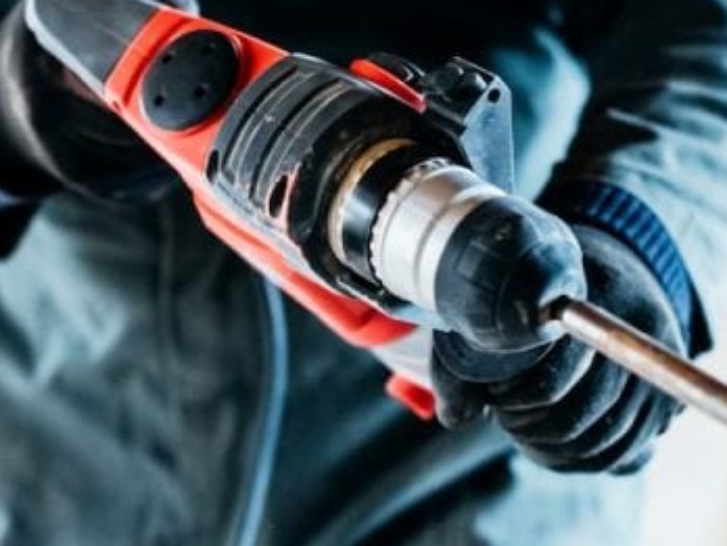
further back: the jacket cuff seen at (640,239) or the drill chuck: jacket cuff
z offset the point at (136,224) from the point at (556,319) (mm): 335
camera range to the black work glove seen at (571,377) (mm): 865
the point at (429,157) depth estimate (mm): 821
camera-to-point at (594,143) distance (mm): 1000
